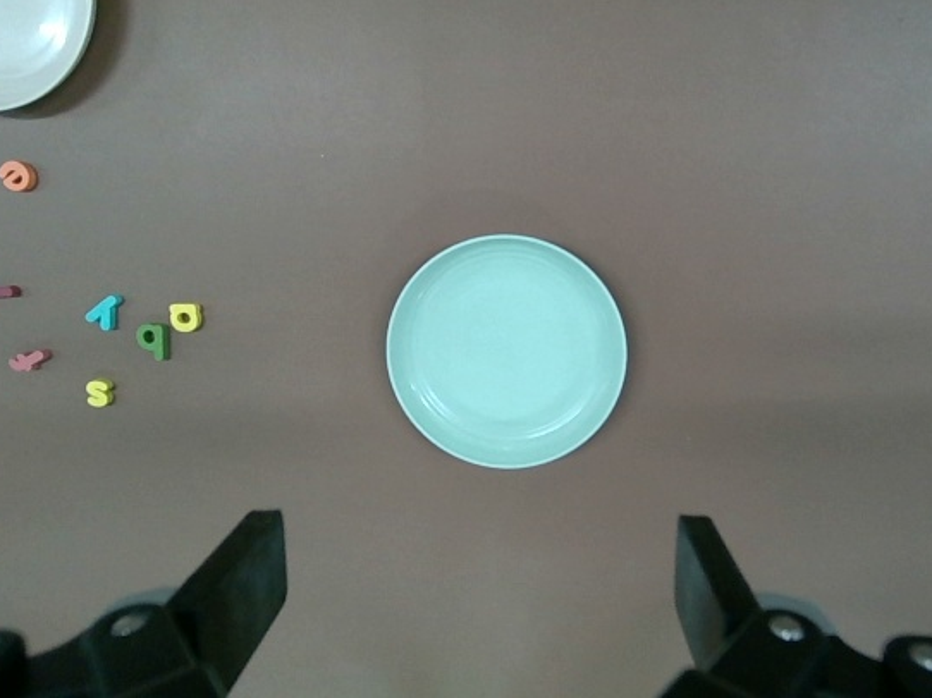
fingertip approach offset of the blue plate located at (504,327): 401mm.
